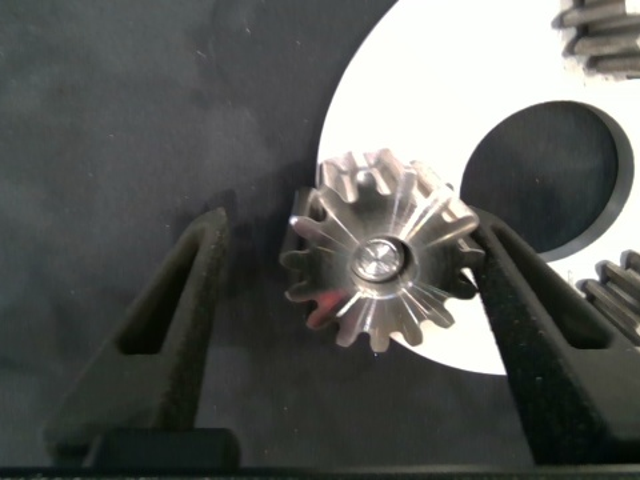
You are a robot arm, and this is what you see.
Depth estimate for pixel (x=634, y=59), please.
The camera is 10.3 cm from pixel (x=634, y=59).

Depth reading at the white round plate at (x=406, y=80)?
Depth: 12.3 cm.

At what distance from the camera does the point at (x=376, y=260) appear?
About 10.7 cm from the camera.

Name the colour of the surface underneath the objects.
The surface is dark grey, close to black.

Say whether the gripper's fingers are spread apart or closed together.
The gripper's fingers are spread apart.

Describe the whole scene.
A shiny metal gear sits between two dark gripper fingers, over the edge of a round white plate with a large hole in it. Parts of other toothed metal pieces show at the right edge of the view. Everything rests on a dark, slightly smudged surface.

